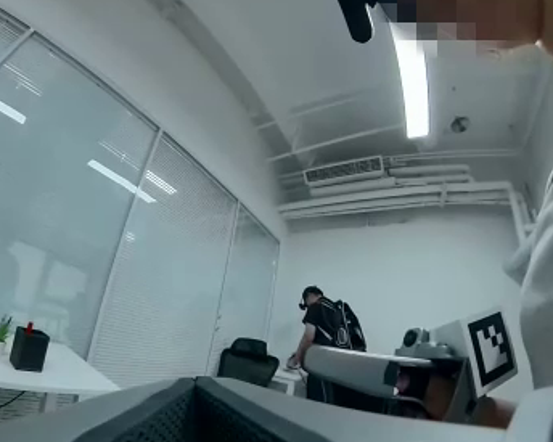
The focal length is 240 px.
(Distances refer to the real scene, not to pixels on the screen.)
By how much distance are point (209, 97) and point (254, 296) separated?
2.151 meters

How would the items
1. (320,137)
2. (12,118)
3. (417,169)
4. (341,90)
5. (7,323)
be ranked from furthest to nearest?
(320,137)
(417,169)
(341,90)
(12,118)
(7,323)

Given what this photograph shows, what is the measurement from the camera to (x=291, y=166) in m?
3.637

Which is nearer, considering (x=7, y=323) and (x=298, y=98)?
(x=7, y=323)

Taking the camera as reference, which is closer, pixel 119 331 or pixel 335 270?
pixel 119 331

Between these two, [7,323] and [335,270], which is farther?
[335,270]

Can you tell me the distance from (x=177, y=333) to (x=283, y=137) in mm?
2699

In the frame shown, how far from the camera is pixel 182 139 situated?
6.042ft

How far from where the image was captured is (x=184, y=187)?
1794mm

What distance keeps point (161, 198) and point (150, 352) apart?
108.2 cm

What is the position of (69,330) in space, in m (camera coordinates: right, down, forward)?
(-1.014, 0.542, 0.839)

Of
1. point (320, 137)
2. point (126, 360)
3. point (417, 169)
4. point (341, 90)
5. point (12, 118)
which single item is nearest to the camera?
point (12, 118)

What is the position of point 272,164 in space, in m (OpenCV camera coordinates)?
(-0.040, -0.778, 3.436)

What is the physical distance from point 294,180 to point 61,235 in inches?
124.31

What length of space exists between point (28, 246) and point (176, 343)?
1.196 meters

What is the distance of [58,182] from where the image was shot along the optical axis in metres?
0.910

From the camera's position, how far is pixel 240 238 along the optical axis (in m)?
2.481

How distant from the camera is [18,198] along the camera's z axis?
27.92 inches

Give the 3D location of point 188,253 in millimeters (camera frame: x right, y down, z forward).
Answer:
(-658, 239, 1750)

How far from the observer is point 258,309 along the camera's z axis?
105.66 inches

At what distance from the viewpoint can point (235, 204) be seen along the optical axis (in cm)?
246.0

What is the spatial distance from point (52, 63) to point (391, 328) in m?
3.821

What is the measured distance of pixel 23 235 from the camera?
0.713 metres
